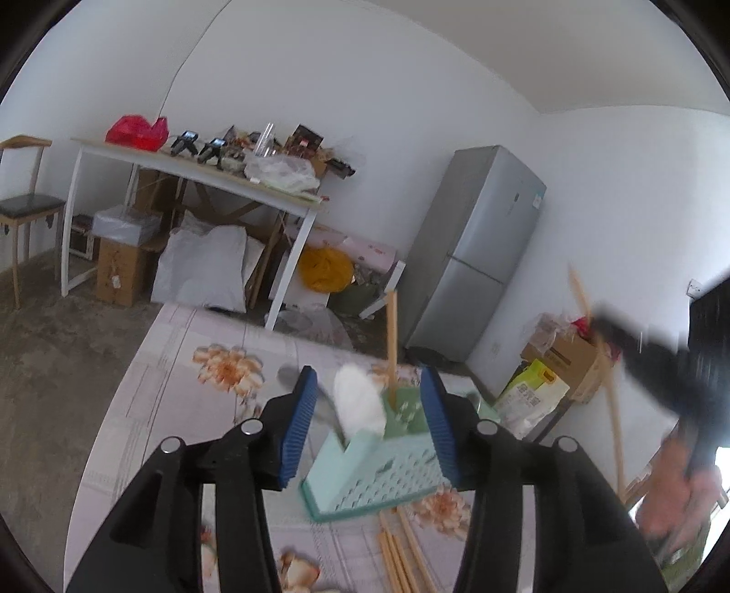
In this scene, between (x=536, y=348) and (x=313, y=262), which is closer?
(x=536, y=348)

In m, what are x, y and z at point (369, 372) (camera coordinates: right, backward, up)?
(0.008, -0.548, -0.130)

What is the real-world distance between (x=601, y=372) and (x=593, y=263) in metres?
0.73

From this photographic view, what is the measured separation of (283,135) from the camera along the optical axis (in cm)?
176.3

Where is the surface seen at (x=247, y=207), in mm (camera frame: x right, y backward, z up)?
(-768, -1629, 648)

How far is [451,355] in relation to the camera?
2.11m

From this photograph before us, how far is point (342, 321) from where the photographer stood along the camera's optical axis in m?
2.02

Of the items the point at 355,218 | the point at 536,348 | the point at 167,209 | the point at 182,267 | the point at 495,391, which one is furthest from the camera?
the point at 355,218

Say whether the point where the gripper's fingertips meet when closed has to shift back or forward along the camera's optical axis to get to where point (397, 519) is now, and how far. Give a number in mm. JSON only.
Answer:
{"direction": "forward", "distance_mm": 126}

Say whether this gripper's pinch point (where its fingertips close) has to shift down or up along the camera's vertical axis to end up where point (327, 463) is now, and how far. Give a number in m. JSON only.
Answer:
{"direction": "down", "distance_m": 0.099}

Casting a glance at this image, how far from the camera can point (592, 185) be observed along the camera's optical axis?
4.611 ft

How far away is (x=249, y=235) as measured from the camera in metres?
1.55

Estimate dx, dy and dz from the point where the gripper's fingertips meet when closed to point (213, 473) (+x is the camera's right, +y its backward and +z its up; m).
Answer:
(-0.043, 0.069, -0.013)

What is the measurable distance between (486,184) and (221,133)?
187.6 centimetres

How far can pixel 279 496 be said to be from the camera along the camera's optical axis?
0.762ft

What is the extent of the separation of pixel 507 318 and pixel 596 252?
86.2cm

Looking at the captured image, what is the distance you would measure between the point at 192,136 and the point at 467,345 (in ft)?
7.74

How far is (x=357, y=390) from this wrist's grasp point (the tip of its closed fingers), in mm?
66

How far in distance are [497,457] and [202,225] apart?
160.1cm

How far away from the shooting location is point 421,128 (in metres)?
1.94

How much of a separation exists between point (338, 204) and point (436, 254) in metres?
0.84

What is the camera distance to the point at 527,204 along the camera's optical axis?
1724 mm

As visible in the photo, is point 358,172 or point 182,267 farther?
point 358,172

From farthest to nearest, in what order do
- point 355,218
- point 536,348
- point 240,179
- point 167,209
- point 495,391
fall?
point 355,218 → point 495,391 → point 167,209 → point 536,348 → point 240,179

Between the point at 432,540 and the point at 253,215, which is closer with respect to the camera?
the point at 432,540

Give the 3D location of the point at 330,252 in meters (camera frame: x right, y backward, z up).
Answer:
(-0.222, -1.743, 0.347)

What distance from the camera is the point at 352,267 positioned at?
189.7cm
